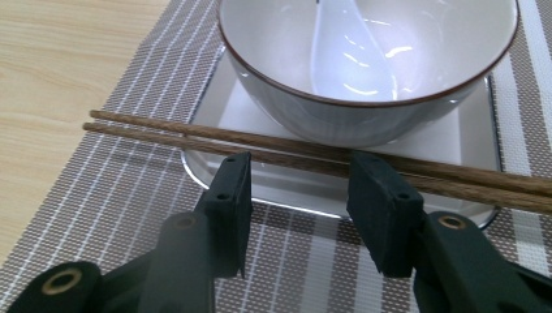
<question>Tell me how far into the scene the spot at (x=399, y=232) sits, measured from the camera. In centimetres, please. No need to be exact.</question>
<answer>about 7 centimetres</answer>
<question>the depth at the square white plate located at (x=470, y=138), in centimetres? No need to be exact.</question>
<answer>about 15 centimetres</answer>
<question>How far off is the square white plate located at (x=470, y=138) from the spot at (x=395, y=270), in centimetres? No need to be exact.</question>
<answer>about 11 centimetres</answer>
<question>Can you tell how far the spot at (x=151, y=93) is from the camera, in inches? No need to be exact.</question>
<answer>about 7 inches</answer>
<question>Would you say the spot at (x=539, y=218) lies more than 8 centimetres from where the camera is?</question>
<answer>yes</answer>
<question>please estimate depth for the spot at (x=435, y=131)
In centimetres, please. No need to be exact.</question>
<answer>about 16 centimetres</answer>
